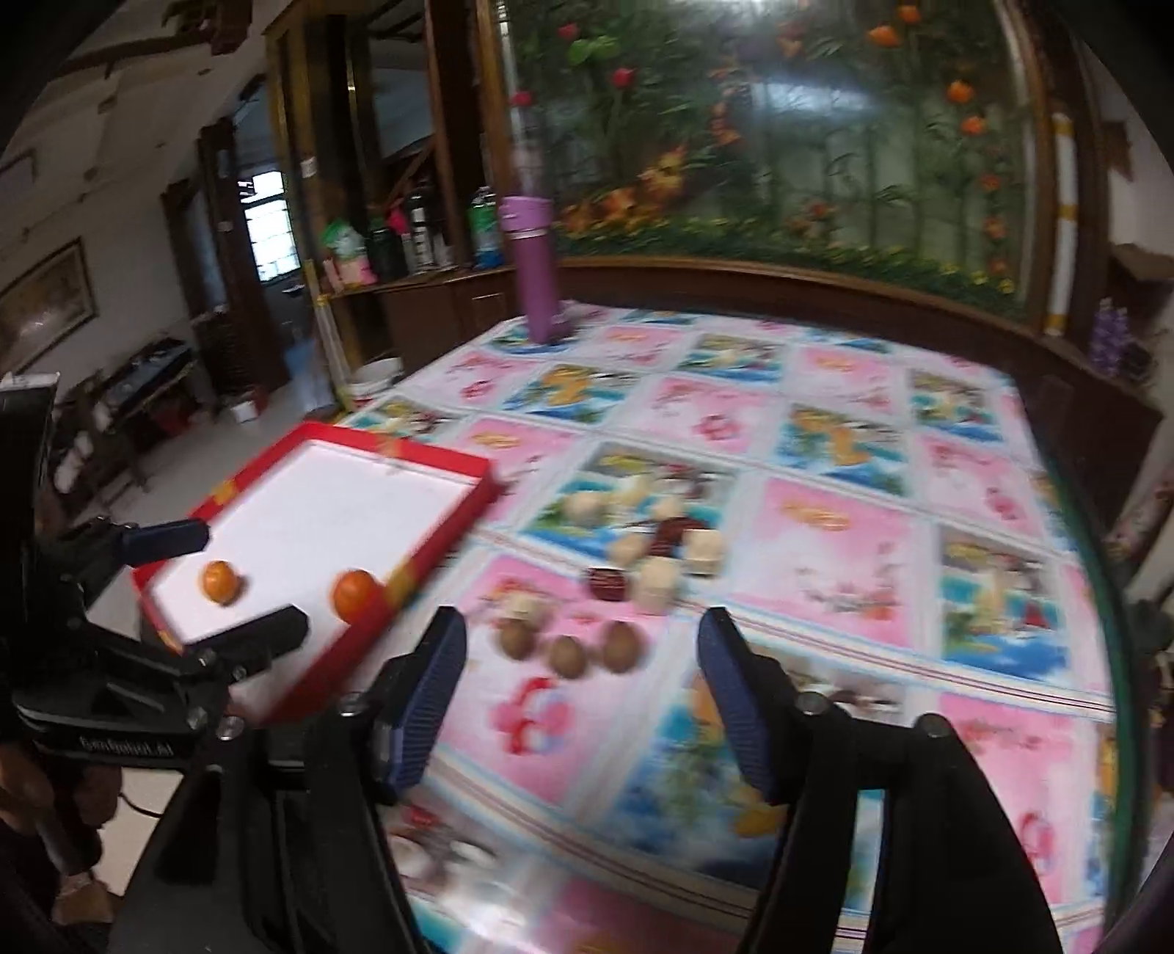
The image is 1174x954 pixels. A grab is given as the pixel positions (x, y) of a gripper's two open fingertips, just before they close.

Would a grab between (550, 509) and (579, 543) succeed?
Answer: No

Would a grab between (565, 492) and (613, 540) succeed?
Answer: Yes

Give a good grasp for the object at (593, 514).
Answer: [[553, 520], [619, 511]]

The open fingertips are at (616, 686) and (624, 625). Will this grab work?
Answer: Yes

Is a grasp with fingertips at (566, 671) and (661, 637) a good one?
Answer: No

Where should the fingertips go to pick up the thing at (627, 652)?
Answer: [[621, 608], [623, 707]]

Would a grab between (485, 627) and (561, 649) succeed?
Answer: No

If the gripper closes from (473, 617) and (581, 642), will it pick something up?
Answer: No

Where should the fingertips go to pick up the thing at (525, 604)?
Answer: [[503, 684], [538, 580]]

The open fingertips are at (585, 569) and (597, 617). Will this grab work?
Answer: Yes

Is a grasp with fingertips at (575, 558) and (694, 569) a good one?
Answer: No

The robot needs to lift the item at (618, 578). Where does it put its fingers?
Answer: [[563, 591], [701, 589]]

